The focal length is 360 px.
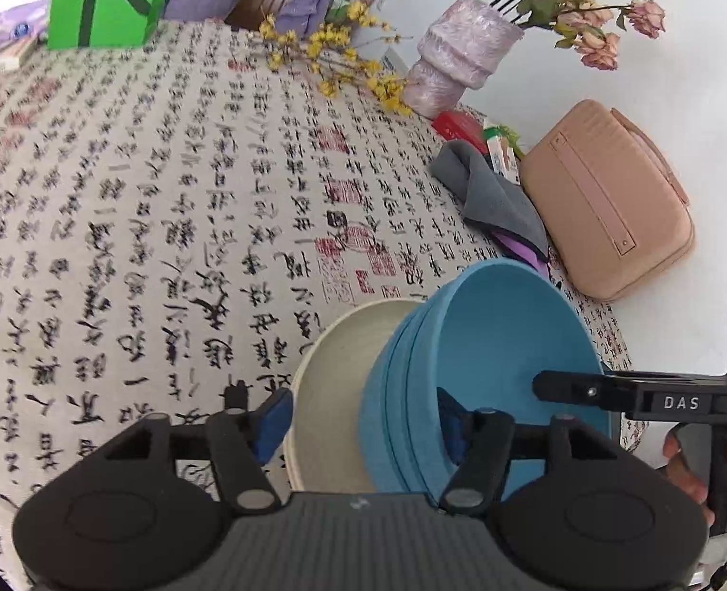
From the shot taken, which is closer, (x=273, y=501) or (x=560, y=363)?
(x=273, y=501)

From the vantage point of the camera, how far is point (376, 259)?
0.329m

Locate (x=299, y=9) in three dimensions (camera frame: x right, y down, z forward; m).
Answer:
(-0.187, -0.851, 0.793)

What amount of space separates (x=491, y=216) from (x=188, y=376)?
1.225ft

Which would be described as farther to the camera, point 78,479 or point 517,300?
point 517,300

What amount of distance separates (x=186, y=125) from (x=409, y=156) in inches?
11.34

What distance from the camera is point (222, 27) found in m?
0.458

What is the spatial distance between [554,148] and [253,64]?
0.509 m

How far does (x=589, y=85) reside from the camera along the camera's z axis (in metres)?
0.585

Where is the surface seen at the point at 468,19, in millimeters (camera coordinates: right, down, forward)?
(162, -428, 412)

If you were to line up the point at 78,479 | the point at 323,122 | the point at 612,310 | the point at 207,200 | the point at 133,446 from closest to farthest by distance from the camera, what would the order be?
the point at 78,479
the point at 133,446
the point at 207,200
the point at 323,122
the point at 612,310

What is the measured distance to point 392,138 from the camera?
1.522 ft

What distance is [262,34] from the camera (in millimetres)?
398

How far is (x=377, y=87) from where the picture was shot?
502 mm

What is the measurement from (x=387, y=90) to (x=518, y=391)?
1.544 feet

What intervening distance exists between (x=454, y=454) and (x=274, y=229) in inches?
9.40

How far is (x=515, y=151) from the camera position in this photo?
68.0cm

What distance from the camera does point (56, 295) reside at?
0.175 m

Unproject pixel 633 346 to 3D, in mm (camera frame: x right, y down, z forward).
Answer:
(514, 92, 532)

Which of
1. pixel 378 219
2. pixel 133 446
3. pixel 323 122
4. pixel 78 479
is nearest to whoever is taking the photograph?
pixel 78 479

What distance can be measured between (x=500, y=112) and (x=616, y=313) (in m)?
0.608

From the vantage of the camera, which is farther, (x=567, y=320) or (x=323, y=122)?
(x=323, y=122)

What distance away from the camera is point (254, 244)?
27.5cm
